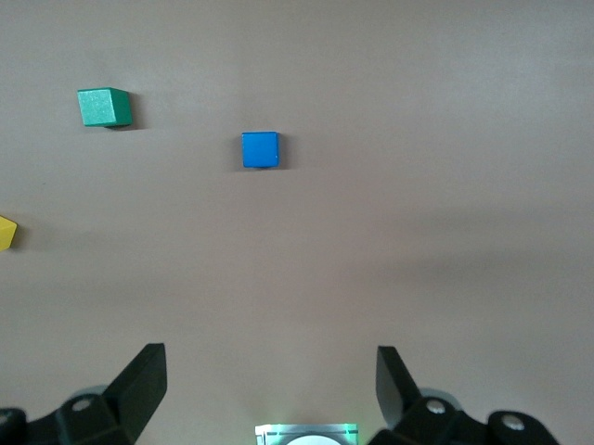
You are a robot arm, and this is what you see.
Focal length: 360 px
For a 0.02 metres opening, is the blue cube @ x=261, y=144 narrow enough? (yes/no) No.
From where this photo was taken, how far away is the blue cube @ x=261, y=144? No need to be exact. 20 inches.
